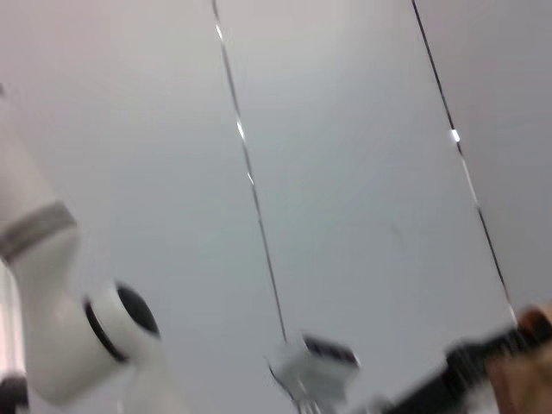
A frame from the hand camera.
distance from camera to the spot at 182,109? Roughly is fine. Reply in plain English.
Approximately 861mm.

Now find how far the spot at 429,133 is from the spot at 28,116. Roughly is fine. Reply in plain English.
Best guess: 686mm.

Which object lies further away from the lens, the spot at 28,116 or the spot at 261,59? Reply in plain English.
I'd go with the spot at 261,59.

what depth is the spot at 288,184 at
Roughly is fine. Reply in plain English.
928mm or so.

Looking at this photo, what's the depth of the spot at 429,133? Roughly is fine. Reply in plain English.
992mm or so.

